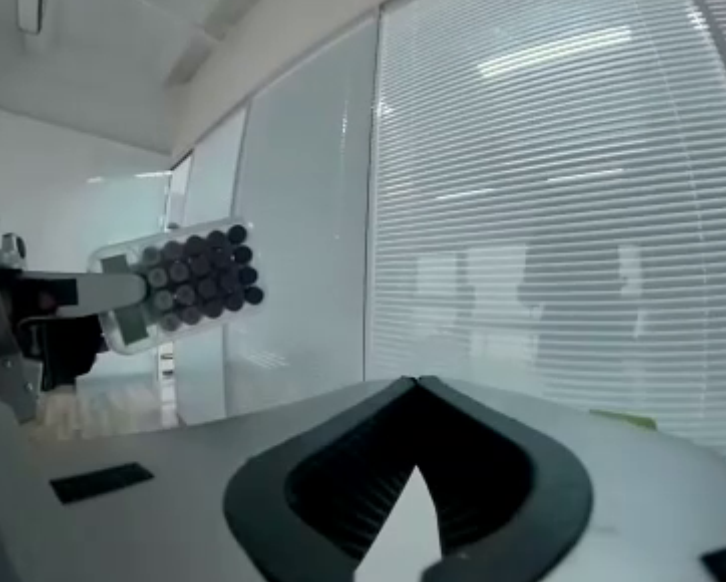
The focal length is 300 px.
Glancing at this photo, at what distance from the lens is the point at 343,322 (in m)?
1.04

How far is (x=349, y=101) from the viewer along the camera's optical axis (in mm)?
1045

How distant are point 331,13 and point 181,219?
1.93 metres

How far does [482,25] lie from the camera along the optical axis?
0.66 m

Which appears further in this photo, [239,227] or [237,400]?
[237,400]

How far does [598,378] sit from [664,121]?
23.88 inches

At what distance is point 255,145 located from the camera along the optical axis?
1533mm

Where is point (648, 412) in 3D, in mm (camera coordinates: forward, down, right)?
(471, 300, 580)

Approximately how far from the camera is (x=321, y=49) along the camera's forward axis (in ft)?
3.93

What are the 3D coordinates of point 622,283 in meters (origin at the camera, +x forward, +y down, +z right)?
(0.501, 0.011, 0.541)

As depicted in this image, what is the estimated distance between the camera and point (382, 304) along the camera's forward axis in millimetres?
937

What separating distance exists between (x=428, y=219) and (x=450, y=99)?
382mm

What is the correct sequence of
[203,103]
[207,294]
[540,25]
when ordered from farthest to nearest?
[203,103], [540,25], [207,294]

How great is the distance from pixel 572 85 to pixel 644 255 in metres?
0.46

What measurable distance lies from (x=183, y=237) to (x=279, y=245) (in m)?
1.07

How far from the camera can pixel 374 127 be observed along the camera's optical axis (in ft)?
3.15

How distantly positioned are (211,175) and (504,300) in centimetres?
203.6

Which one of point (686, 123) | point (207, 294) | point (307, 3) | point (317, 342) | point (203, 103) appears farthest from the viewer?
point (203, 103)

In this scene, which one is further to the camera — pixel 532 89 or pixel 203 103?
pixel 203 103

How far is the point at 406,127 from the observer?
0.87 metres

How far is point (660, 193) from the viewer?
0.42 metres

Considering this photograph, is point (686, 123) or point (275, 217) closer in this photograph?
point (686, 123)

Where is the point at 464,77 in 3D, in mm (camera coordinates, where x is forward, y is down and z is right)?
(720, -633, 284)
